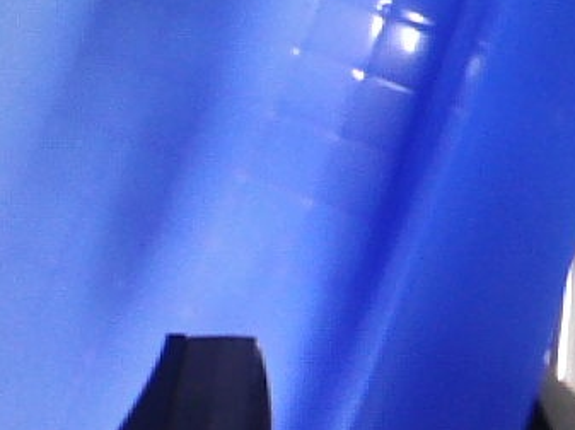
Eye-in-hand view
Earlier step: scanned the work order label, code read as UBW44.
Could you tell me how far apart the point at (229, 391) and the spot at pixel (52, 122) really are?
0.184 meters
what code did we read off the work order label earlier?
The work order label code was UBW44.
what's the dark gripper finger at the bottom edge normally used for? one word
Gripping
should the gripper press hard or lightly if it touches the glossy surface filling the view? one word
Lightly
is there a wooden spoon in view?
No, there's no wooden spoon in view.
